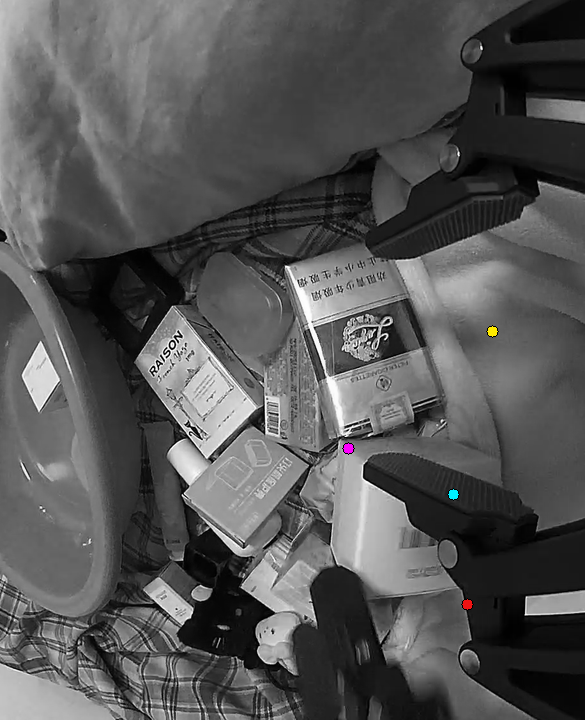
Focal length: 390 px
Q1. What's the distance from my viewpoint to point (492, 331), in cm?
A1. 16.7

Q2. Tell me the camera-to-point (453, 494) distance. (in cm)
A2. 8.1

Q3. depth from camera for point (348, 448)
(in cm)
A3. 16.5

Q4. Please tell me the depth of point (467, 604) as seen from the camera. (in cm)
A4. 6.9

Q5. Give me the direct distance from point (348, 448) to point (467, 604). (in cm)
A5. 9.8

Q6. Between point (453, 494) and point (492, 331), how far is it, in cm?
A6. 11.2

